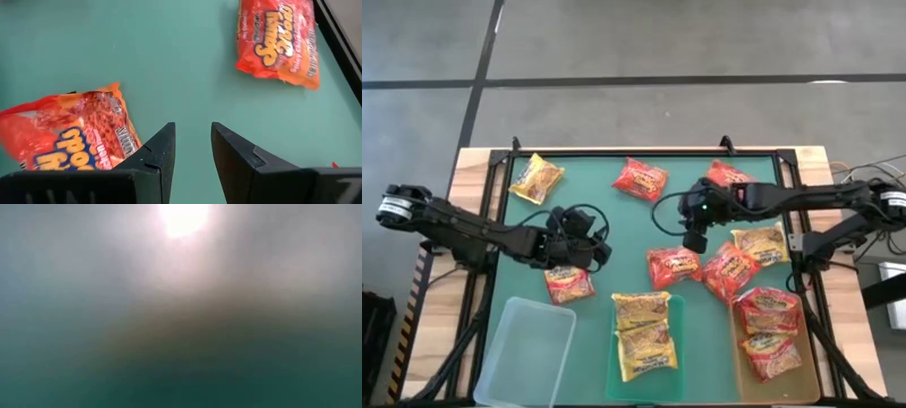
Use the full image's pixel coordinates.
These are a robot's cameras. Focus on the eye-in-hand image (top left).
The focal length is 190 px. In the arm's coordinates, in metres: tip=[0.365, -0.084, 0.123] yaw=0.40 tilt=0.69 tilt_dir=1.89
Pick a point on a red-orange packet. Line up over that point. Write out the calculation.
Red-orange packet: at (74, 136)
Going straight down, the gripper lands at: (183, 150)
Gap right in the image ≈ -0.108 m
Gap up in the image ≈ 0.009 m
Image right, in the arm's axes = (cos(yaw), sin(yaw)) = (cos(0.40), sin(0.40)) = (0.921, 0.389)
Image up, in the arm's axes = (-sin(yaw), cos(yaw)) = (-0.389, 0.921)
Move = gap right · image right + gap up · image up = -0.108 · (0.921, 0.389) + 0.009 · (-0.389, 0.921) = (-0.103, -0.034) m
Target = tip + move = (0.365, -0.084) + (-0.103, -0.034) = (0.262, -0.118) m
Distance to move = √((-0.103)² + (-0.034)²) = 0.108 m
Lined up before moving (within 0.02 m)? 0.108 ≥ 0.02, so no
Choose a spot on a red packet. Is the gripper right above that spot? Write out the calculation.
Red packet: at (280, 39)
Going straight down, the gripper lands at: (183, 150)
Gap right in the image ≈ 0.122 m
Gap up in the image ≈ 0.135 m
Image right, in the arm's axes = (cos(yaw), sin(yaw)) = (cos(0.40), sin(0.40)) = (0.921, 0.389)
Image up, in the arm's axes = (-sin(yaw), cos(yaw)) = (-0.389, 0.921)
Move = gap right · image right + gap up · image up = 0.122 · (0.921, 0.389) + 0.135 · (-0.389, 0.921) = (0.060, 0.172) m
Target = tip + move = (0.365, -0.084) + (0.060, 0.172) = (0.425, 0.088) m
Distance to move = √(0.060² + 0.172²) = 0.182 m
Lined up (within 0.02 m)? 0.182 ≥ 0.02, so no
